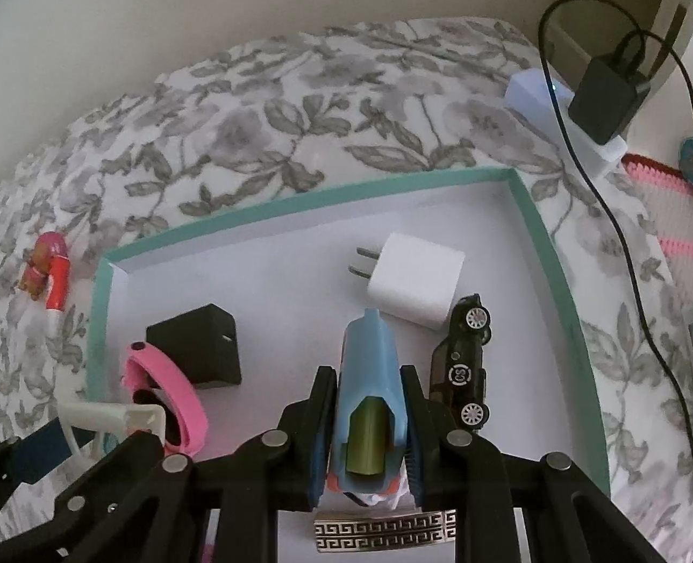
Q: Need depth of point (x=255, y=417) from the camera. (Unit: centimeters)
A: Around 17.0cm.
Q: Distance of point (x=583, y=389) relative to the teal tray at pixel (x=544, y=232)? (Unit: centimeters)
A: That's roughly 9.0cm.
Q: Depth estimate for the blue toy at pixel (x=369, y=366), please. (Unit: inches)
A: Depth: 3.9in.
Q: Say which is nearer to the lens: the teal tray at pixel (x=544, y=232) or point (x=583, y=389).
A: Point (x=583, y=389).
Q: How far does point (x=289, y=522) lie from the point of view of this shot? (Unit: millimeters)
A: Roughly 145mm from the viewpoint.
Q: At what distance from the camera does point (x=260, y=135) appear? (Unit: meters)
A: Maybe 0.252m.
